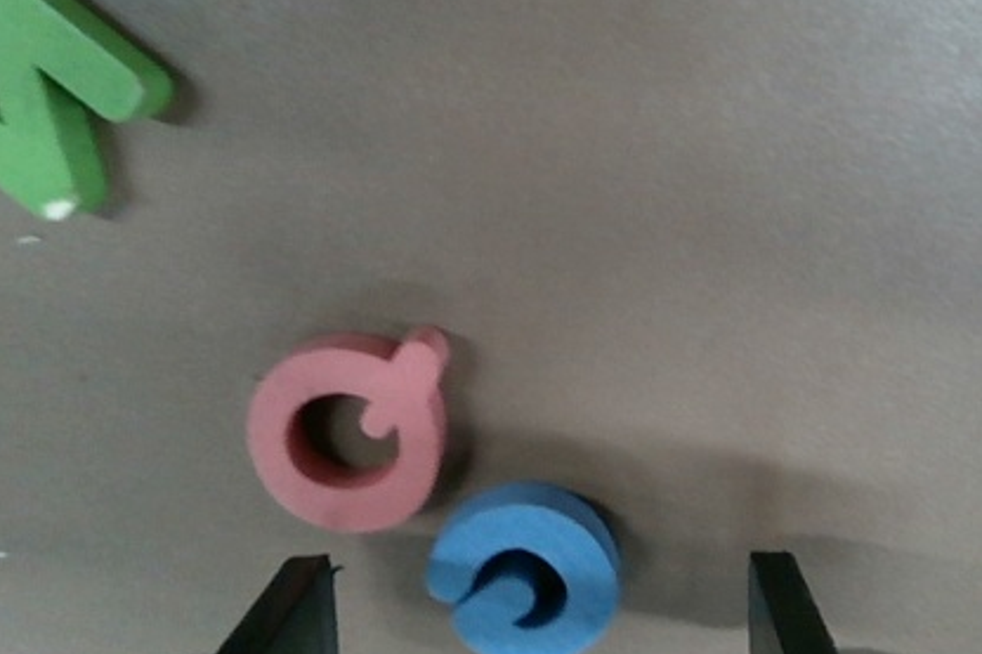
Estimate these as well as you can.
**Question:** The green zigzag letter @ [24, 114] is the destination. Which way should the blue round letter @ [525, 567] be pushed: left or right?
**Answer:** left

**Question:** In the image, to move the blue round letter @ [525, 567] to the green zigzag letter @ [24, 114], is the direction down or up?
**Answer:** up

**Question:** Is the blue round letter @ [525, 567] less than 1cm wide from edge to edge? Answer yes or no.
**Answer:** No

